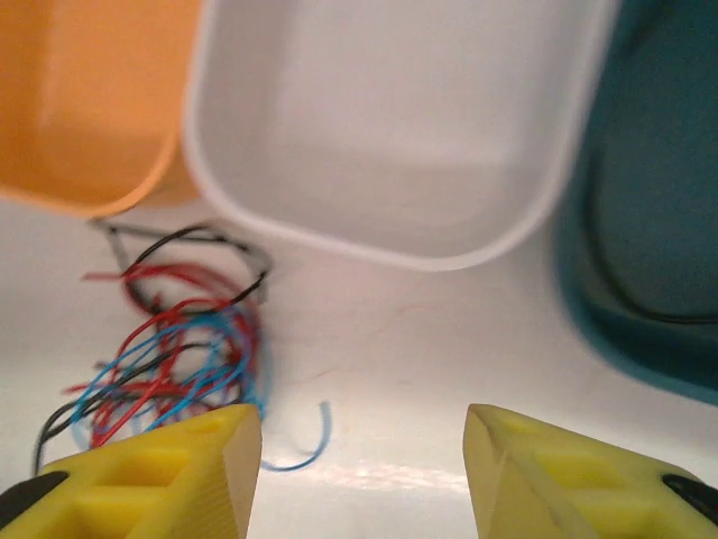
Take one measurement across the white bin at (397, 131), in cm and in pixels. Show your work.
Physical size ≈ 16.4 cm
Edges: (185, 135), (579, 135)
Apparent size = 579 - 185 = 394 px
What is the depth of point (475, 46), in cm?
22.7
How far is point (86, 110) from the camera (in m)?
0.282
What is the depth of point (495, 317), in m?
0.233
